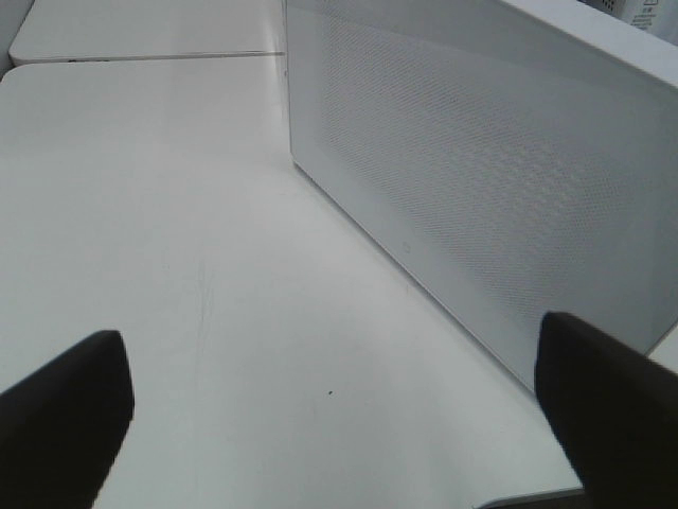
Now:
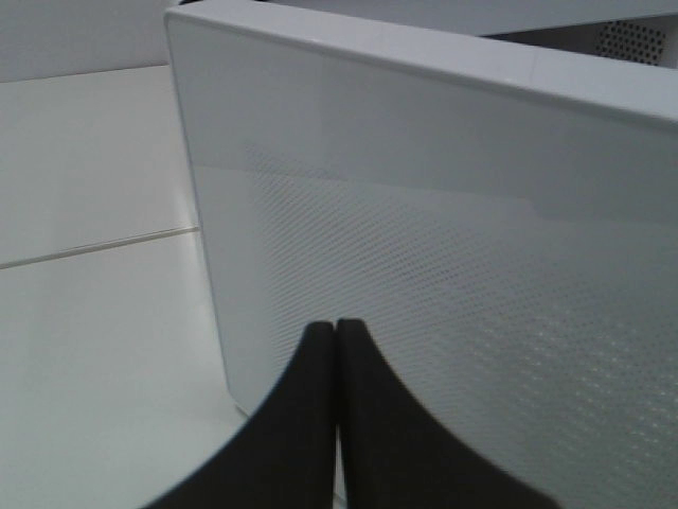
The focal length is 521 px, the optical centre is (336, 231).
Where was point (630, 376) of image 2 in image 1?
[471, 112]
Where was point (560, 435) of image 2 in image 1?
[447, 149]
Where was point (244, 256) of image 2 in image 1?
[311, 54]
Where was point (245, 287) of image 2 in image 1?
[309, 76]
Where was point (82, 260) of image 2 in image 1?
[196, 63]
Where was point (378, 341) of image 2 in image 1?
[376, 106]
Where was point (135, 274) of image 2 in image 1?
[233, 78]
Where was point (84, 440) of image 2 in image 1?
[201, 168]
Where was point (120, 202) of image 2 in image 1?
[223, 24]
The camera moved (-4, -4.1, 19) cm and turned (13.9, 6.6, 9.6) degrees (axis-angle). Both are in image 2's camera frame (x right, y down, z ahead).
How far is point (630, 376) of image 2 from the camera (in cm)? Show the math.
Same point in image 1: (471, 112)
Lens distortion: small
Without the rotation = (471, 112) rotated by (-13.9, -6.6, -9.6) degrees = (395, 226)
Disparity in x = 395 - 630 = -235 px
Pixels from centre = 395 - 336 = 59 px
Depth = (focal length × move right - pixels from centre × move ahead) / disparity = (521 × (-4) - 59 × 19) / (-235) = (-2084 - 1121) / (-235) = -3205 / (-235) = 13.6 cm
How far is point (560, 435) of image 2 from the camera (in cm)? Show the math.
Same point in image 1: (447, 149)
Lens distortion: small
Without the rotation = (447, 149) rotated by (-13.9, -6.6, -9.6) degrees = (380, 264)
Disparity in x = 380 - 560 = -180 px
Pixels from centre = 380 - 336 = 44 px
Depth = (focal length × move right - pixels from centre × move ahead) / disparity = (521 × (-4) - 44 × 19) / (-180) = (-2084 - 836) / (-180) = -2920 / (-180) = 16.2 cm
